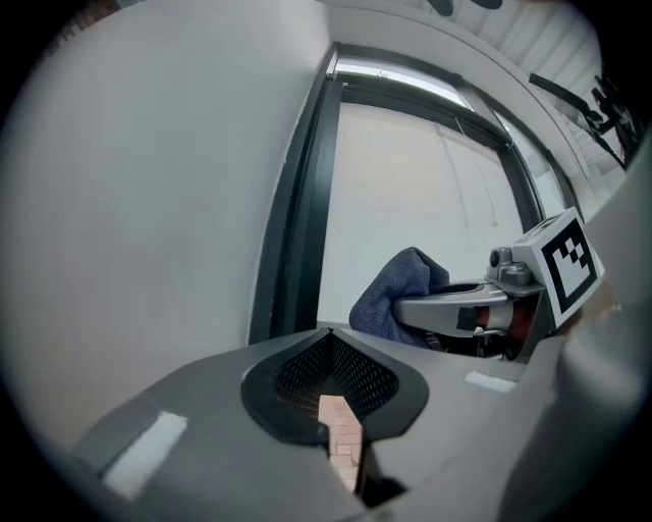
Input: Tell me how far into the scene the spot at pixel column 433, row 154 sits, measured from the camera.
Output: approximately 38.7 centimetres
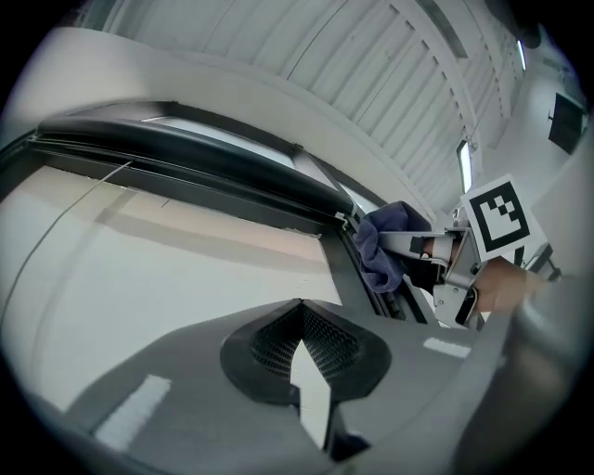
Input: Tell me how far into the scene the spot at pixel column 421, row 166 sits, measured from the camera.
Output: approximately 142.1 centimetres
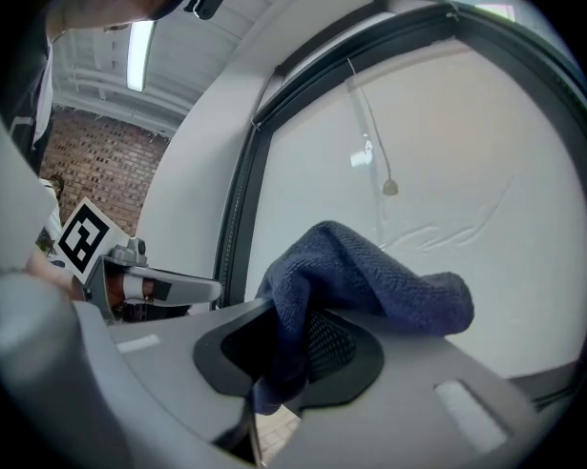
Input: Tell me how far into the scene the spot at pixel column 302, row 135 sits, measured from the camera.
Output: approximately 41.1 centimetres
